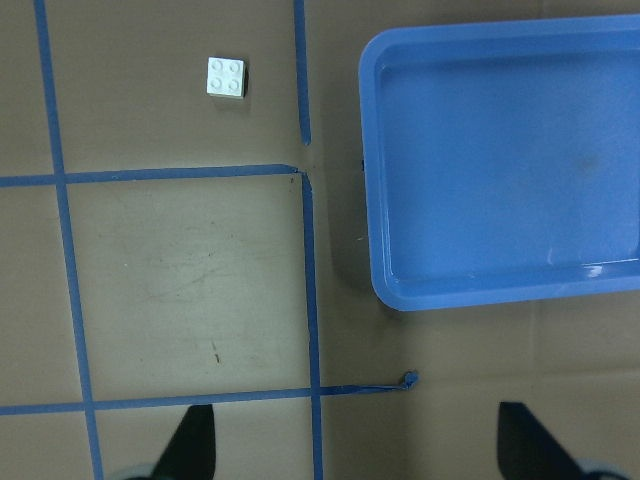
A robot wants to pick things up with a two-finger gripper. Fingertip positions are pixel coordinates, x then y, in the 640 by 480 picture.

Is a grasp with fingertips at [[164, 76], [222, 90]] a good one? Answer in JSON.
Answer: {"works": false, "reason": "finger_hits_object"}

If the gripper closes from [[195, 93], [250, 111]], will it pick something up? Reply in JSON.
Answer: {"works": false, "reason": "slips"}

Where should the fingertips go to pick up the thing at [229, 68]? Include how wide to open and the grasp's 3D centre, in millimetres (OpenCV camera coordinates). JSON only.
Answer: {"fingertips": [[198, 75], [255, 82]], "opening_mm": 54, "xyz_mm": [-91, -156, 444]}

